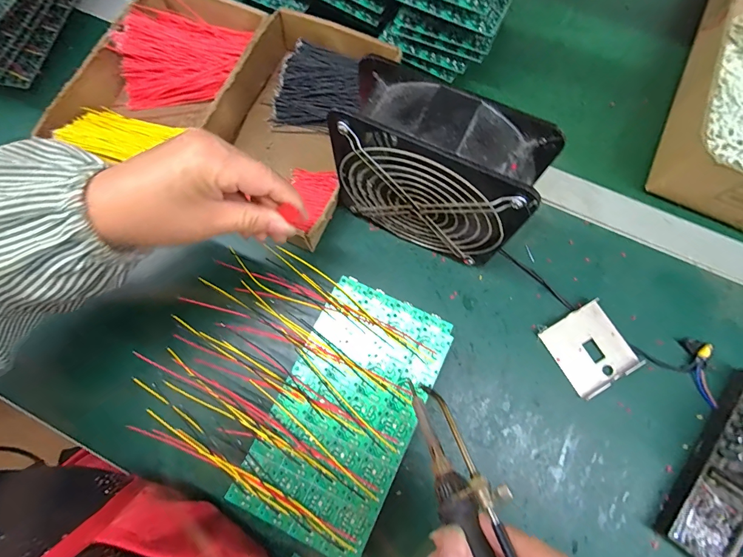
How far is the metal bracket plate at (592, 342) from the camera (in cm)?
33.9
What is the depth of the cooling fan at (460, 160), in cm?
30.7
